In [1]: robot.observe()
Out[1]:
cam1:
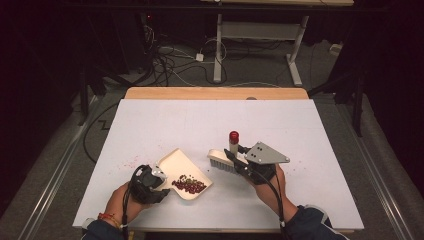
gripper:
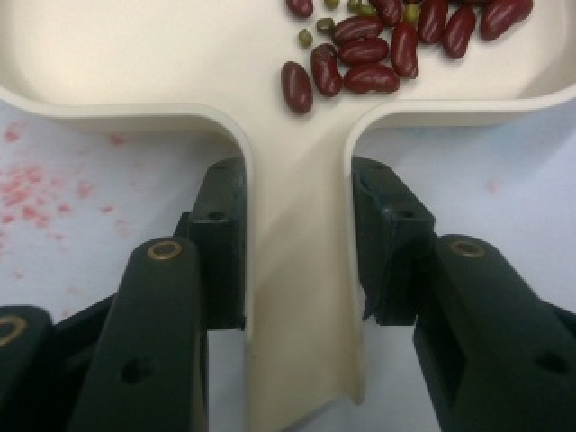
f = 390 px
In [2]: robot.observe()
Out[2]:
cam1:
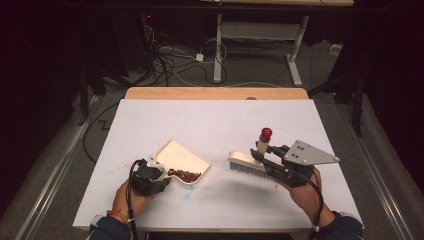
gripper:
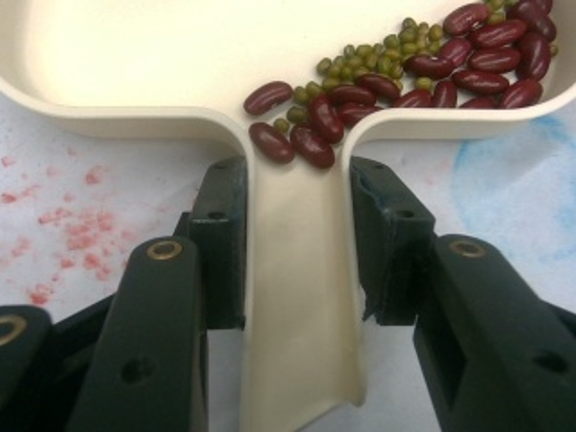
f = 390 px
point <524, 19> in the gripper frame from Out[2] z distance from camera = 112 millimetres
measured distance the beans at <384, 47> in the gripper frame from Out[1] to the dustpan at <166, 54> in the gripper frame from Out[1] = 58 millimetres
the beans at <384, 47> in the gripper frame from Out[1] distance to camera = 102 millimetres
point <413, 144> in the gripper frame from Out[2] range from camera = 119 millimetres
